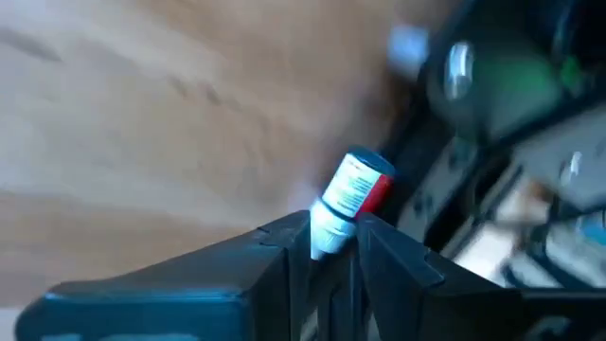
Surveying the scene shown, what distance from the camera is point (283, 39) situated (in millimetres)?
90

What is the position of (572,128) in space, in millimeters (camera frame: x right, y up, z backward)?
(80, 13, -92)

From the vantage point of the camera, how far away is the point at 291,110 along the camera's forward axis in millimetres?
104

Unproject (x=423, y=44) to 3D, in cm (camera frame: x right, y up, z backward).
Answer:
(4.1, 4.5, -10.9)

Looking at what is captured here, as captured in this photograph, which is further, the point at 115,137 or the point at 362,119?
the point at 362,119

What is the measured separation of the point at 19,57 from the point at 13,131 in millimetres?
19

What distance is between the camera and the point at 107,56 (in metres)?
0.076

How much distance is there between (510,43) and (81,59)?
117 mm

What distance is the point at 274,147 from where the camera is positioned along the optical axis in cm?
10.9

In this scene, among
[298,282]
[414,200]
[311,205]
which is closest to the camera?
[298,282]

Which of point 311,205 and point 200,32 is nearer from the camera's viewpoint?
point 200,32

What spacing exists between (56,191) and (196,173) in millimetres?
39

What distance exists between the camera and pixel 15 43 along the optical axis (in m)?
0.069

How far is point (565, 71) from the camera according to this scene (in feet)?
0.316

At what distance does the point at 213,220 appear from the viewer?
115mm

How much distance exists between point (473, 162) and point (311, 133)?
2.19 inches

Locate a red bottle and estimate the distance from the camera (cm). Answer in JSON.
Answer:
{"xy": [365, 185], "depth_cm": 10.5}

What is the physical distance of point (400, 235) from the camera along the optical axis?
0.084 meters
